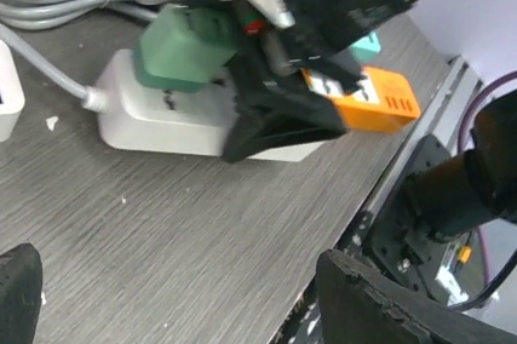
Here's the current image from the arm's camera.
Which way should a virtual pan shift the view, left or right, so that the white socket block near (153, 121) drifts toward the edge? Answer in JSON.
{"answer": "right"}
Would the white socket block near (153, 121) be in the half of this photo touching the neighbouring image if the neighbour went on the left? Answer in JSON.
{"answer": "yes"}
